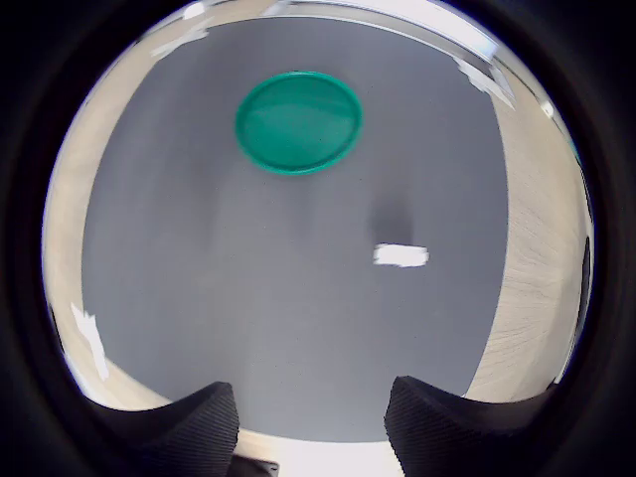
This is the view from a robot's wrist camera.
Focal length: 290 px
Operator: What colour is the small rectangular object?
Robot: White
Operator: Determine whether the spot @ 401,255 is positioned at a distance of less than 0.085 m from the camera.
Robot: No
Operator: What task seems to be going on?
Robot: The gripper may be about to pick up the small white object and put it on the round green one.
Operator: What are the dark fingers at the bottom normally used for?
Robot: They are normally used for gripping and picking up objects.
